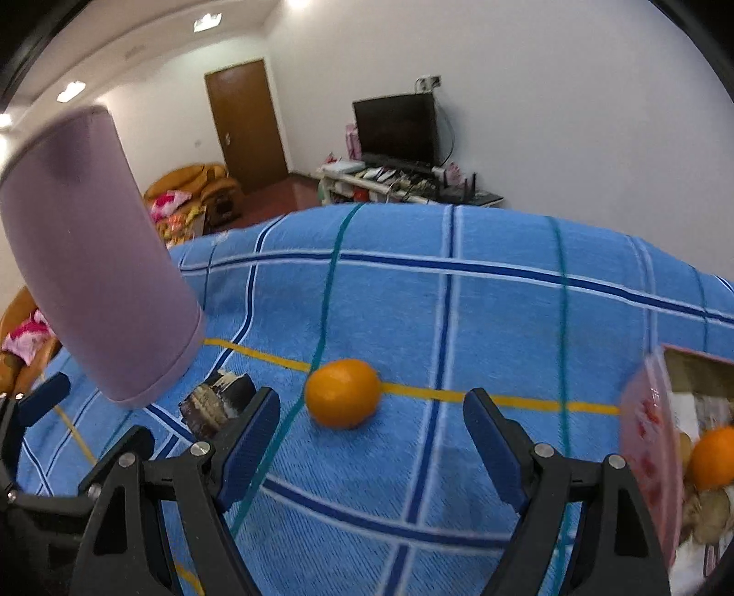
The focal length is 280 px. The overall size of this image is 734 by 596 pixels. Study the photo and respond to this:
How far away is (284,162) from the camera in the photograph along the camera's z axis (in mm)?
3735

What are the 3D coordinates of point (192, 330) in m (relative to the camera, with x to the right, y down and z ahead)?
(-0.151, 0.012, 0.205)

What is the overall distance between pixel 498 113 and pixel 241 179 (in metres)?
3.720

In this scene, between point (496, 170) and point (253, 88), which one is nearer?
point (496, 170)

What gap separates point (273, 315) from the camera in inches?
8.11

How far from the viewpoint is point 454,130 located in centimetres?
127.1

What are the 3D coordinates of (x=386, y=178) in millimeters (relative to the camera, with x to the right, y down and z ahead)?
(100, -844, 1581)

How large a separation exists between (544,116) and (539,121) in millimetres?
42

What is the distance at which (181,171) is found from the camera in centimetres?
269.0

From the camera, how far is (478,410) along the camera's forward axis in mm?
98

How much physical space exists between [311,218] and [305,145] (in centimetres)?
354.4

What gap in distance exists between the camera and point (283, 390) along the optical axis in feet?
0.546

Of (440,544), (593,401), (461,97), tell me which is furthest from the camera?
(461,97)

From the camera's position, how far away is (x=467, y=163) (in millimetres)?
1341

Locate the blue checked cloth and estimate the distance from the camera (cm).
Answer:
(459, 312), 16.4 cm

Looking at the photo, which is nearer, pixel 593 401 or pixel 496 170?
pixel 593 401

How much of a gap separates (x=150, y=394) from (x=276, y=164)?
14.524 ft

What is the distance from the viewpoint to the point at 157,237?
0.559 ft
